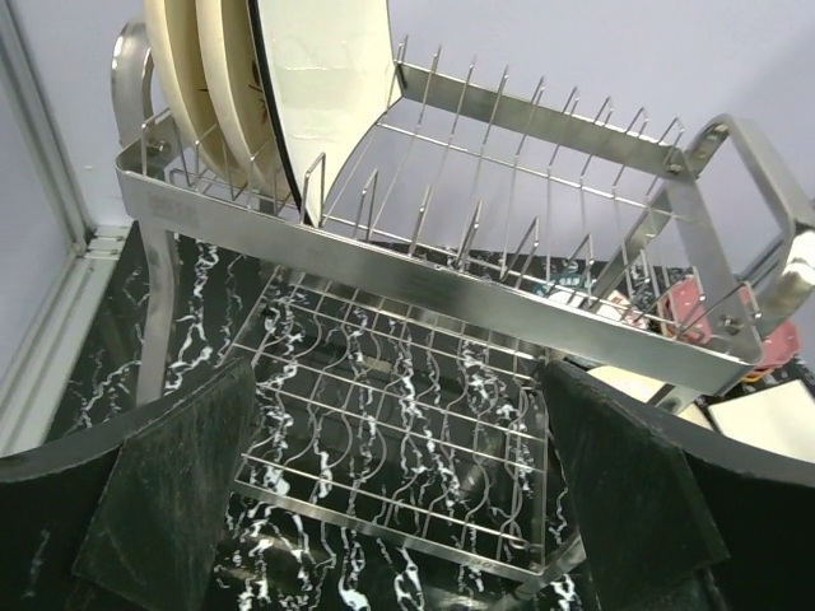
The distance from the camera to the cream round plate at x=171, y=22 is nine inches.
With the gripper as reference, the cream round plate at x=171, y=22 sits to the left.
